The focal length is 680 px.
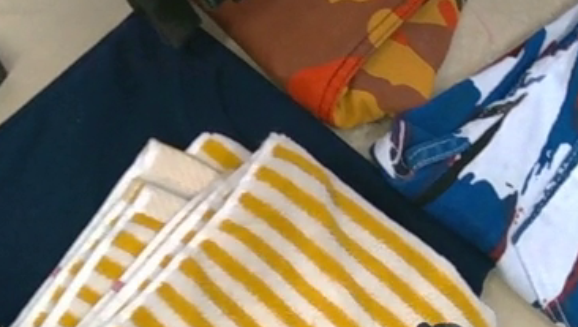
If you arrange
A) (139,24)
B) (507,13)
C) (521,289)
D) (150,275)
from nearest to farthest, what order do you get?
(150,275) < (521,289) < (139,24) < (507,13)

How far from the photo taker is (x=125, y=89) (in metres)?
0.394

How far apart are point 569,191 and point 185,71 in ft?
0.750

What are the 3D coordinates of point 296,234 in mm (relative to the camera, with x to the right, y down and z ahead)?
(3, 34, 323)

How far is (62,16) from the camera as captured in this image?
0.429m

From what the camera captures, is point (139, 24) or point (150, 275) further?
point (139, 24)

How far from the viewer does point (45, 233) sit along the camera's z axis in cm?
36.0

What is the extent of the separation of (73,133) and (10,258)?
78 millimetres

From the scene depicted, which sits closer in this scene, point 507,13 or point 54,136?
point 54,136

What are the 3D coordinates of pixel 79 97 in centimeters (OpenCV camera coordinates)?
(-12.1, -3.8, 39.1)

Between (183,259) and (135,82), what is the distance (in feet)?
0.414

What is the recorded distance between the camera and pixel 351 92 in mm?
403

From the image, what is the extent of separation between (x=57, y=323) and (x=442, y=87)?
0.874ft

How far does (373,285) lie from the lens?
1.049ft

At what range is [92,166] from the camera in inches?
14.79

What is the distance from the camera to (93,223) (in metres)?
0.352

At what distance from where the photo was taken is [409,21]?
431mm

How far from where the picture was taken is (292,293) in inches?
12.47

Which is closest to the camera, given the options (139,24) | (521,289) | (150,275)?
(150,275)

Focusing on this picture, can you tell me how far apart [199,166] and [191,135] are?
3.3 centimetres

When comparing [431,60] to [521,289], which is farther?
[431,60]

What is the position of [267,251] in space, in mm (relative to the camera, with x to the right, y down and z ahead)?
(-11, 42, 321)

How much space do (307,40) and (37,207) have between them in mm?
181
